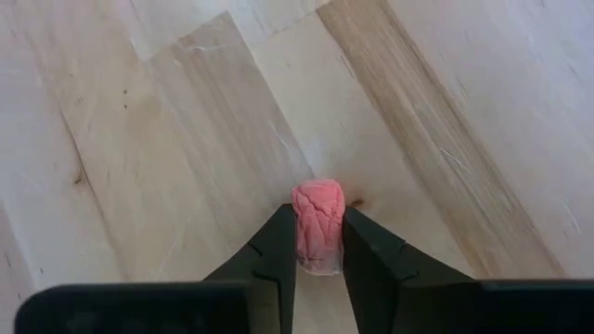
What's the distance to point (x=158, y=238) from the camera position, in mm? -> 123
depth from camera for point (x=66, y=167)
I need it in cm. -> 13.2
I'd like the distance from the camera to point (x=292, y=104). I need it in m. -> 0.117
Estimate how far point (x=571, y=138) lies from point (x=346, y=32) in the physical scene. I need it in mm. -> 86
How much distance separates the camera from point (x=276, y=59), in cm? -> 11.9
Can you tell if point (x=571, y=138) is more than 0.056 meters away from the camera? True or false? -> true
